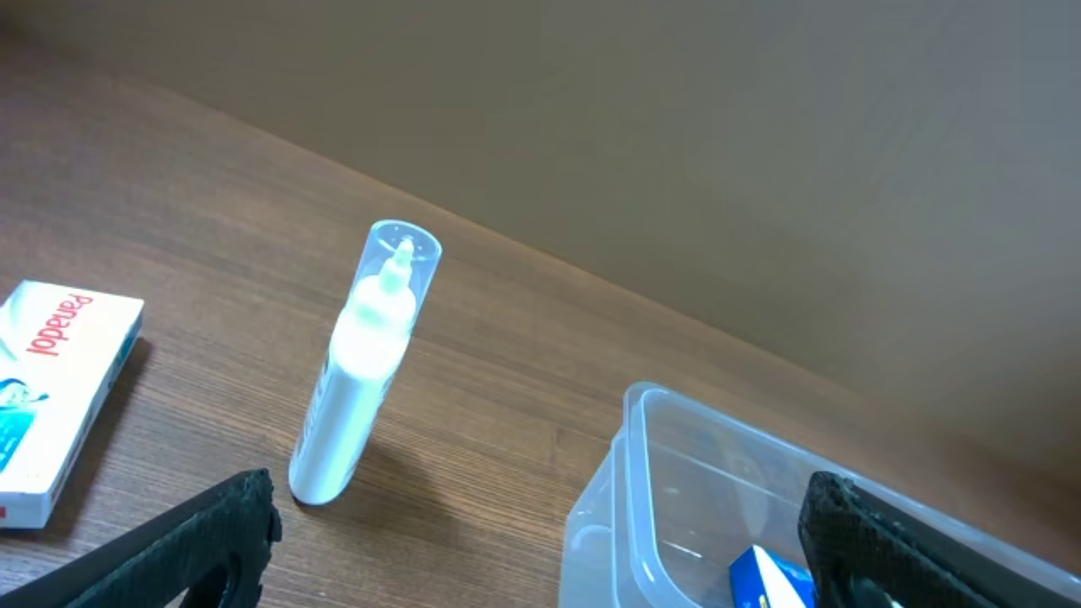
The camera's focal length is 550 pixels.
### In this picture, how far from the camera is the container located at (693, 497) in cm? Roughly is fine.
31 cm

### What would you say the width of the bottle is in cm? Roughly is fine.
3 cm

